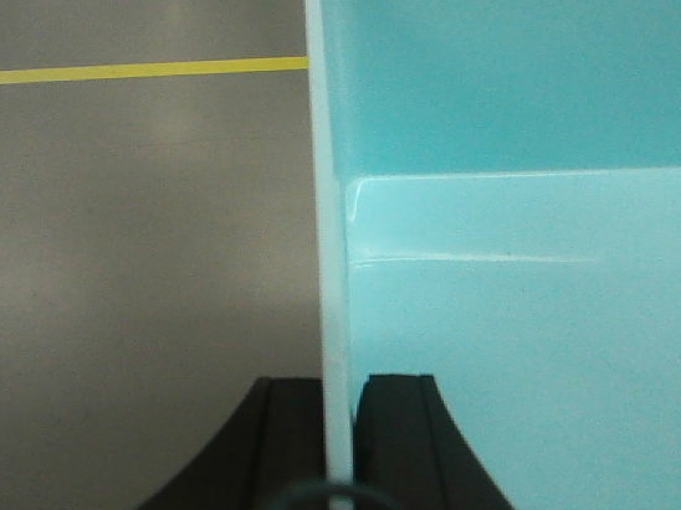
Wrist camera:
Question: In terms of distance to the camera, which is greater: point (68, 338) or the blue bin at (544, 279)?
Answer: Point (68, 338) sits farther back.

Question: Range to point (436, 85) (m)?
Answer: Approximately 0.215 m.

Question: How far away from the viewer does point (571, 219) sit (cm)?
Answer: Maybe 27.1 cm.

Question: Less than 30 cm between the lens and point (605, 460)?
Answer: Yes

